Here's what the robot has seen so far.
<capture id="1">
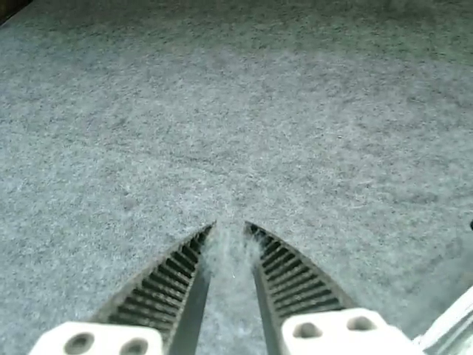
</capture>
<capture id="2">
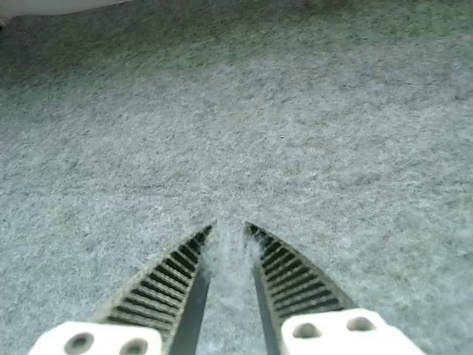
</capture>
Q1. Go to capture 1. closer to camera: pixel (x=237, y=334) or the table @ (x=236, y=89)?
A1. pixel (x=237, y=334)

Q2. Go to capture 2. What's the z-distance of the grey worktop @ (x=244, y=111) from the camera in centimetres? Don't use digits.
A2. twenty-seven centimetres

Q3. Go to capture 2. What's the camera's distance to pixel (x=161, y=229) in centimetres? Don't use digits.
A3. twenty-two centimetres

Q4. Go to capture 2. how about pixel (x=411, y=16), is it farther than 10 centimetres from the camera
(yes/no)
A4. yes

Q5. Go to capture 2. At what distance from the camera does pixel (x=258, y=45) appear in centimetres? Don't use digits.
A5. thirty-one centimetres

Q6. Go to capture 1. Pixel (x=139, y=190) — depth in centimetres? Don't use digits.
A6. twenty-four centimetres

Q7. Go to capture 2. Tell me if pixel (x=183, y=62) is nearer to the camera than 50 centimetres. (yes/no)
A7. yes

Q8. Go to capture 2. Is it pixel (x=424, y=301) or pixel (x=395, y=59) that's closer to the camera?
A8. pixel (x=424, y=301)

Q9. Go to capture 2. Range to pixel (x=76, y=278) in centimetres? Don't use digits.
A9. twenty-two centimetres

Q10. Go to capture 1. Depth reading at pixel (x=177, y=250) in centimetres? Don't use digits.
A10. eleven centimetres

